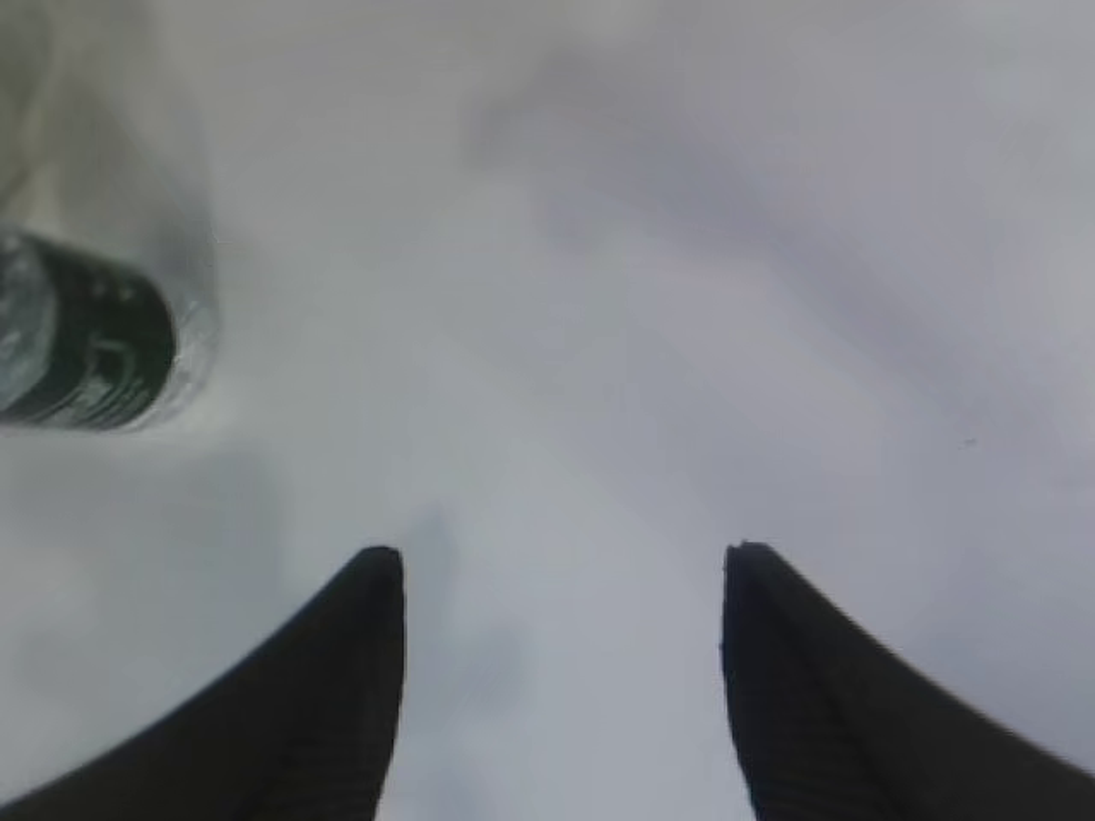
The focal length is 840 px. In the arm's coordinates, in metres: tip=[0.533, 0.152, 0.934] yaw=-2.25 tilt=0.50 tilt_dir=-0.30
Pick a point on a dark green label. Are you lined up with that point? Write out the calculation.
Dark green label: pixel (112, 354)
Spot straight below the gripper: (651, 523)
Error right in the picture ≈ -0.157 m
Error up in the picture ≈ 0.051 m
Picture right, in the arm's axes = (cos(yaw), sin(yaw)) = (cos(-2.25), sin(-2.25)) = (-0.628, -0.778)
Picture up, in the arm's axes = (-sin(yaw), cos(yaw)) = (0.778, -0.628)
Move = error right × picture right + error up × picture up = -0.157 × (-0.628, -0.778) + 0.051 × (0.778, -0.628) = (0.138, 0.090) m
Goal = tip + move = (0.533, 0.152) + (0.138, 0.090) = (0.671, 0.242) m
Length of the move = √(0.138² + 0.090²) = 0.165 m
Lined up (within 0.02 m)? 0.165 ≥ 0.02, so no
